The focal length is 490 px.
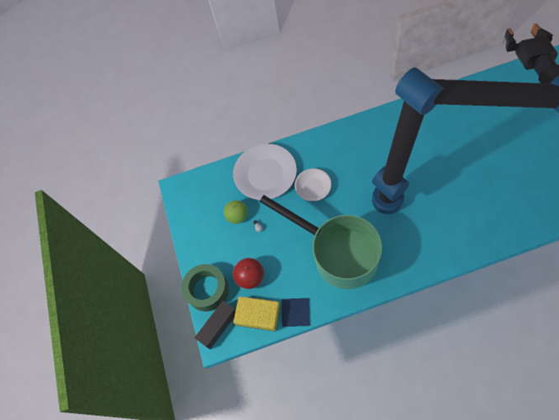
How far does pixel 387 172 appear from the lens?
119.3cm

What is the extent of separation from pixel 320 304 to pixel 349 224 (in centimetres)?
22.0

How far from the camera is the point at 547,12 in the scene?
2359 mm

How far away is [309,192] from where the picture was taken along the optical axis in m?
1.39

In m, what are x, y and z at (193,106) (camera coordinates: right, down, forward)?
(-0.411, -0.495, 2.372)

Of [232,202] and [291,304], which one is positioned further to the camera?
[232,202]

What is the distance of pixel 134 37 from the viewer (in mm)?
2610

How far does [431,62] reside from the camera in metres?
2.25

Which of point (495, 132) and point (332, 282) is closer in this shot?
point (332, 282)

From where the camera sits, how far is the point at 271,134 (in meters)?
2.25

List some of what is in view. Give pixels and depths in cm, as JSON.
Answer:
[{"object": "plate", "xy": [264, 171], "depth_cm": 143.4}, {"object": "tile", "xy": [295, 312], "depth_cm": 125.2}, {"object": "pot", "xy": [340, 247], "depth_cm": 130.8}]

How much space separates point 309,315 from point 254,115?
1291mm

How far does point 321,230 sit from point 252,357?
797 mm

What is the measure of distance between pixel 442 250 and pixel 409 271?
0.10 m

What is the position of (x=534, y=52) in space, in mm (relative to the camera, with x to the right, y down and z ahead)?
(546, -336, 1038)

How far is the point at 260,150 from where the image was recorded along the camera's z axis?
1.45 m

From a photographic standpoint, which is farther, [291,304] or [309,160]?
[309,160]

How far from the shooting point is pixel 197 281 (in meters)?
1.32
